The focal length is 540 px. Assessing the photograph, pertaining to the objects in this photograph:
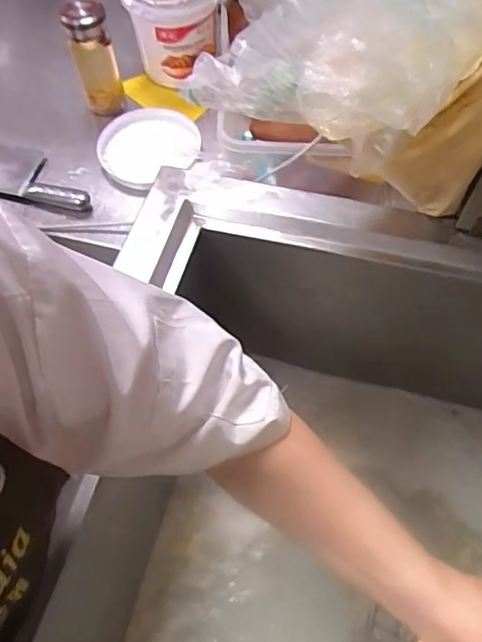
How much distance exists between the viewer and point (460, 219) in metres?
0.685

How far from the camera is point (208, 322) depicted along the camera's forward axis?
40.3cm

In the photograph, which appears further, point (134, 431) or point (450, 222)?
point (450, 222)

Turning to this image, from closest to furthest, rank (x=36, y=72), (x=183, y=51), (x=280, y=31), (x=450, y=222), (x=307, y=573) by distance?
(x=280, y=31), (x=450, y=222), (x=307, y=573), (x=183, y=51), (x=36, y=72)

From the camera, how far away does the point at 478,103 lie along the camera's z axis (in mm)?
491

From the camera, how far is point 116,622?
0.810 meters

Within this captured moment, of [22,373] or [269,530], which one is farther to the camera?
[269,530]

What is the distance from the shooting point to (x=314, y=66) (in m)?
0.458

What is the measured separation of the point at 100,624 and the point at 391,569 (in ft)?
2.041

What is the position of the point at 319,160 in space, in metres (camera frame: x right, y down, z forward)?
(0.120, -0.245, 0.822)

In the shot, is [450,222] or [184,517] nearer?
[450,222]

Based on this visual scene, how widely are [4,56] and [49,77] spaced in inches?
8.34

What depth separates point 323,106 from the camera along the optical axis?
1.454 ft

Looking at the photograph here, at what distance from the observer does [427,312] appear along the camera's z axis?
0.770 m

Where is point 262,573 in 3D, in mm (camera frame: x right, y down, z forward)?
(34, 388, 832)

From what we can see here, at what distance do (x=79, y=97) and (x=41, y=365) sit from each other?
45.08 inches

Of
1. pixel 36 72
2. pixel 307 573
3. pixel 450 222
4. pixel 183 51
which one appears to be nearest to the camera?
pixel 450 222

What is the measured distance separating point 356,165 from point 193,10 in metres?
0.607

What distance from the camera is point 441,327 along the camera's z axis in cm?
79.4

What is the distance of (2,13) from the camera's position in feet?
4.642

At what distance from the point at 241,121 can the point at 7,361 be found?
717mm

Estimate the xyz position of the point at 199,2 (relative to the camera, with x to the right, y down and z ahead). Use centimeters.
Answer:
(-7.5, -58.0, 98.2)

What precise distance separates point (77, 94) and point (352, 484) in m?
1.177
